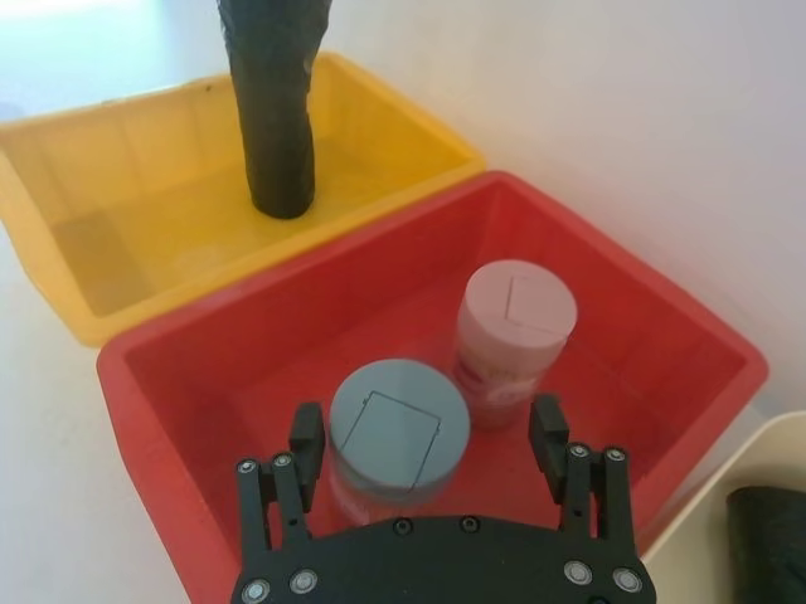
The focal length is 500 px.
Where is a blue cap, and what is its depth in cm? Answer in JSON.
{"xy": [399, 427], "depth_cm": 16.7}
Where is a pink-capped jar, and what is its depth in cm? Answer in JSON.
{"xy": [515, 316], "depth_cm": 20.8}
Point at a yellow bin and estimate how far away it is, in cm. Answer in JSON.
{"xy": [77, 164], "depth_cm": 30.4}
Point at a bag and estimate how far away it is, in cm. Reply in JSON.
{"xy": [280, 106], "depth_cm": 27.8}
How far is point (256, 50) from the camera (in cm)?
25.0
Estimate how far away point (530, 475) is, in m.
0.247
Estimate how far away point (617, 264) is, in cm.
25.7
